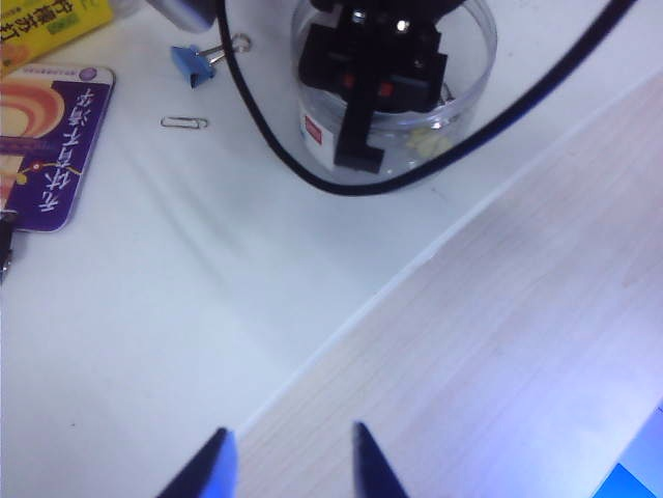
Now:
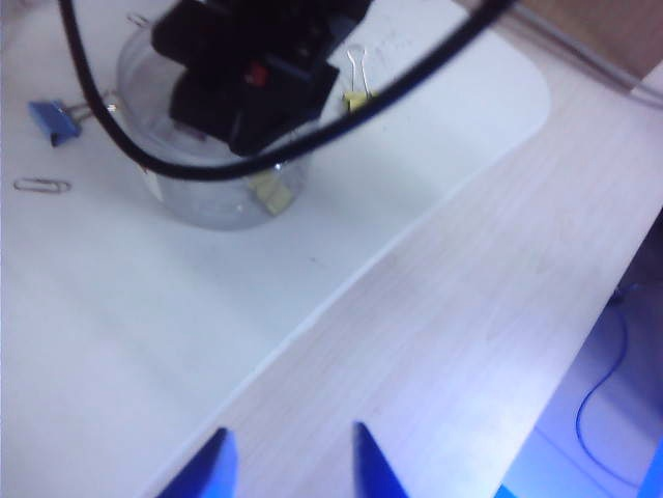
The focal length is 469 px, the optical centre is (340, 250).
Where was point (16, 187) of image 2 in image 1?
[162, 124]
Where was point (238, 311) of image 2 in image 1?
[362, 239]
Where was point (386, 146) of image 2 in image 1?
[513, 76]
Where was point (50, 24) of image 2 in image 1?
out of view
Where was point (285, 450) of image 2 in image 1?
[404, 382]
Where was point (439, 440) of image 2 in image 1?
[567, 386]
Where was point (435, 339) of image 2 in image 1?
[562, 284]
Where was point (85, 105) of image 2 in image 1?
[218, 48]
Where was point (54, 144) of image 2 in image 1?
[193, 85]
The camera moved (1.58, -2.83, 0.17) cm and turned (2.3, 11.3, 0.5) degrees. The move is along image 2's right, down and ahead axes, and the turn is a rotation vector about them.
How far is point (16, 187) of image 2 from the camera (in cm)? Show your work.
Same point in image 1: (162, 124)
Lens distortion: small
Corrected for the turn = (162, 124) rotated by (-2.3, -11.3, -0.5) degrees = (47, 134)
Parallax in y = 134 − 187 = -53 px
Pixels from centre = 134 − 250 = -116 px
Depth = (focal length × move down − pixels from centre × move ahead) ÷ parallax = (469 × (-2.83) − (-116) × 0.17) ÷ (-53) = (-1327.27 − (-19.72)) ÷ (-53) = -1307.55 ÷ (-53) = 24.7 cm
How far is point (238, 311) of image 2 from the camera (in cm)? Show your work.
Same point in image 1: (362, 239)
Lens distortion: small
Corrected for the turn = (362, 239) rotated by (-2.3, -11.3, -0.5) degrees = (269, 258)
Parallax in y = 258 − 311 = -53 px
Pixels from centre = 258 − 250 = 8 px
Depth = (focal length × move down − pixels from centre × move ahead) ÷ parallax = (469 × (-2.83) − 8 × 0.17) ÷ (-53) = (-1327.27 − 1.36) ÷ (-53) = -1328.63 ÷ (-53) = 25.1 cm
